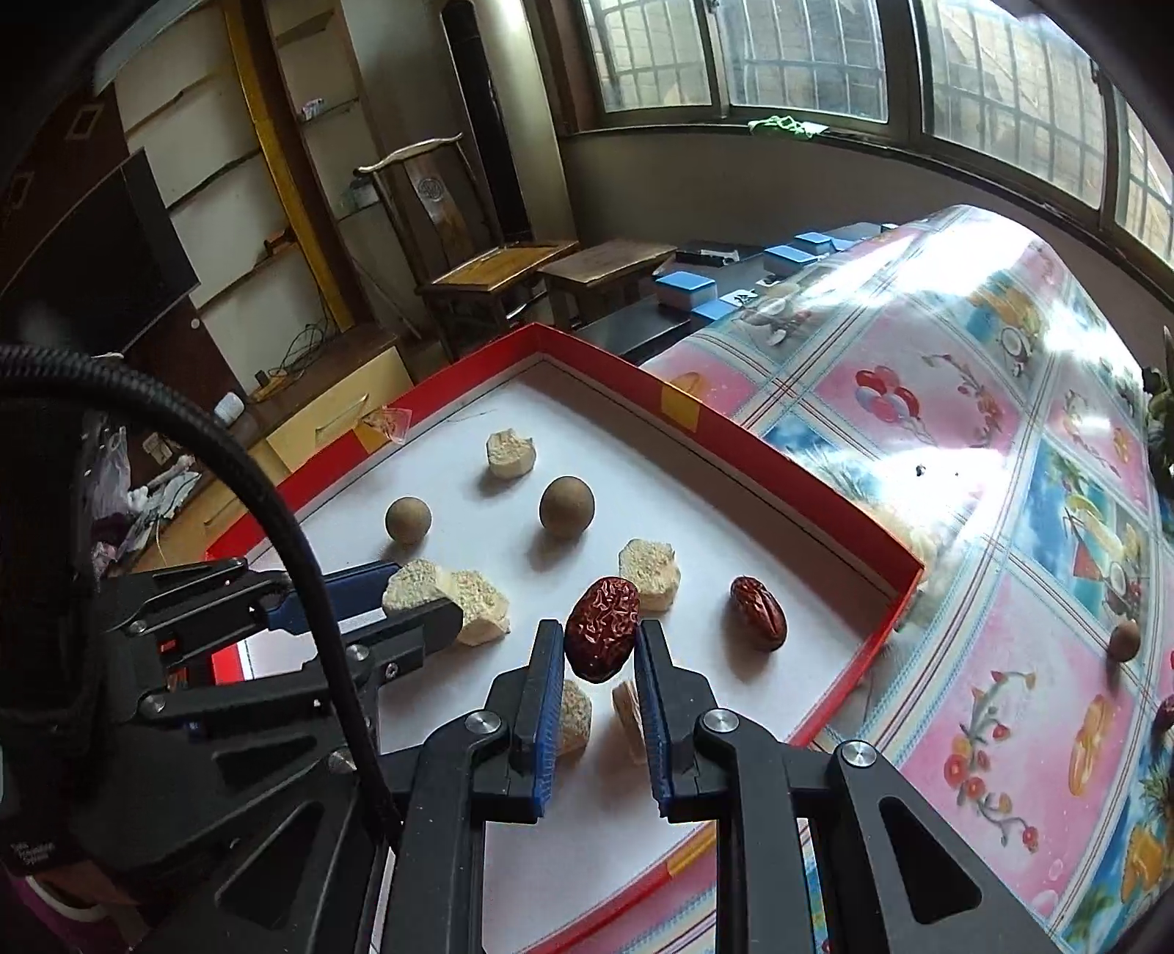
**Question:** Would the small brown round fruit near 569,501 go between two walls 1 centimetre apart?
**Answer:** No

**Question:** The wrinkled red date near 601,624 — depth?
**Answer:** 11.9 centimetres

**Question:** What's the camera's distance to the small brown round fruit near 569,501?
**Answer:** 18.7 centimetres

